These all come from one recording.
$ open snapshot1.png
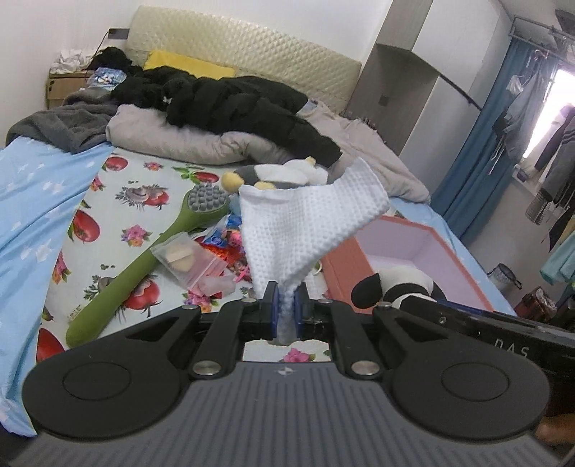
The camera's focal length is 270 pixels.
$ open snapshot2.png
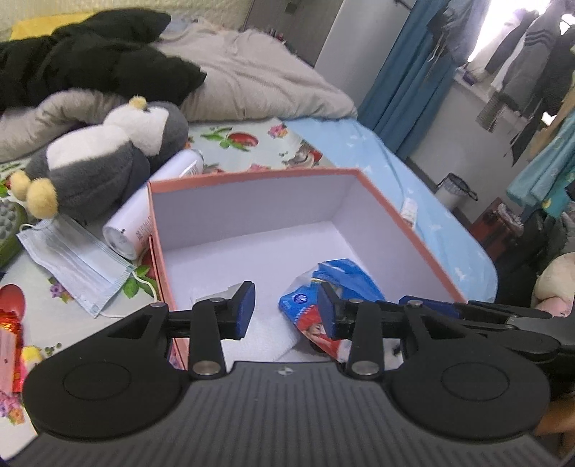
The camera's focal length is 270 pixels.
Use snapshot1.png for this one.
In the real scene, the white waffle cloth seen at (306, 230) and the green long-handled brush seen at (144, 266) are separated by 33 cm, point to point.
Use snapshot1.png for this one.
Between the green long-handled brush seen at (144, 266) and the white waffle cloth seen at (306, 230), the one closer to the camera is the white waffle cloth.
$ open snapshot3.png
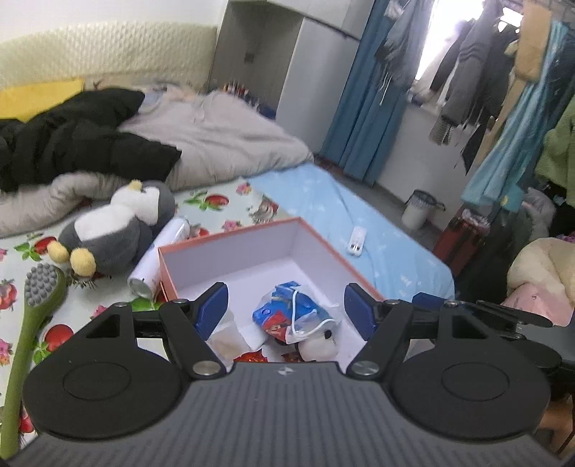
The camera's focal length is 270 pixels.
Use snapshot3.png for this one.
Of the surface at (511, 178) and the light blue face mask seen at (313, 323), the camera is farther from the surface at (511, 178).
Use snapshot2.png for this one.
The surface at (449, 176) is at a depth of 179 cm.
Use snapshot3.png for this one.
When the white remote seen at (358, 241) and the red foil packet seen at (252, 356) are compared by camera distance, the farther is the white remote.
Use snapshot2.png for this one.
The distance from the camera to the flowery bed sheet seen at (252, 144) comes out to 58 cm.
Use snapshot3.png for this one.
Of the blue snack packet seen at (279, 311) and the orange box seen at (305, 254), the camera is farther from the orange box.
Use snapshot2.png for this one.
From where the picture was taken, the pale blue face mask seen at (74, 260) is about 27 cm away.
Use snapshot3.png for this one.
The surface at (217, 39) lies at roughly 164 cm from the camera.
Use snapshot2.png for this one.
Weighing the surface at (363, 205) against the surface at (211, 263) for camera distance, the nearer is the surface at (211, 263).
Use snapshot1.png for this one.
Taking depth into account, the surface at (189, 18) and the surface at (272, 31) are 62 cm apart.
